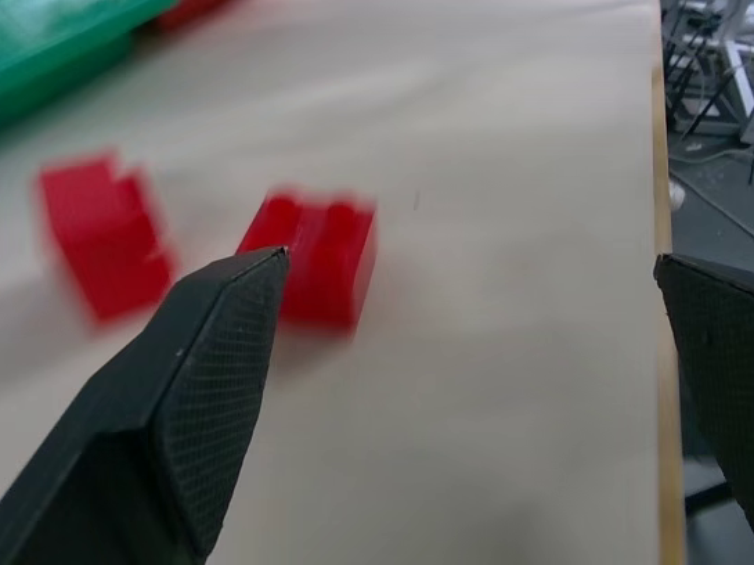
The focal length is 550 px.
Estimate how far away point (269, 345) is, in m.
0.091
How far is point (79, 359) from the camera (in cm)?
13.5
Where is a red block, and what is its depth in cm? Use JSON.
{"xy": [96, 208], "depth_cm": 13.1}
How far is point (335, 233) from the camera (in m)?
0.142
